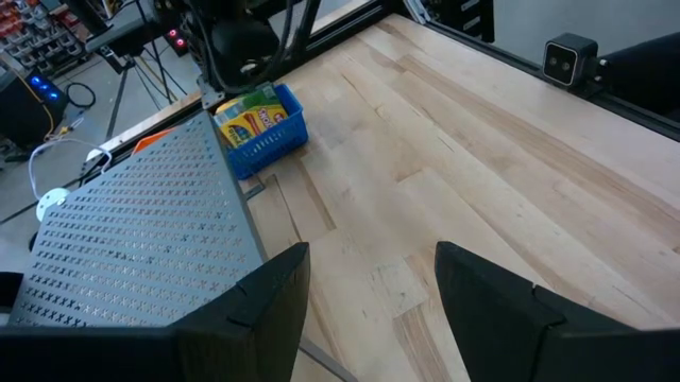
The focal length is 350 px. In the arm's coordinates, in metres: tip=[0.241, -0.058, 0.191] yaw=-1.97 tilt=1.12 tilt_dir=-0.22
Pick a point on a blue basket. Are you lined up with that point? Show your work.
Blue basket: pixel (260, 152)
Spot straight below the gripper: below the picture
Gap right in the picture: about -0.204 m
Gap up in the picture: about 0.321 m
Picture right, in the arm's axes = (cos(yaw), sin(yaw)) = (cos(-1.97), sin(-1.97)) = (-0.389, -0.921)
Picture up, in the arm's axes = (-sin(yaw), cos(yaw)) = (0.921, -0.389)
Move = gap right * picture right + gap up * picture up = -0.204 * (-0.389, -0.921) + 0.321 * (0.921, -0.389) = (0.375, 0.063) m
Goal = tip + move = (0.241, -0.058) + (0.375, 0.063) = (0.616, 0.005) m
Length of the move = sqrt(0.375^2 + 0.063^2) = 0.380 m
Lined up (within 0.02 m)? 0.380 >= 0.02, so no
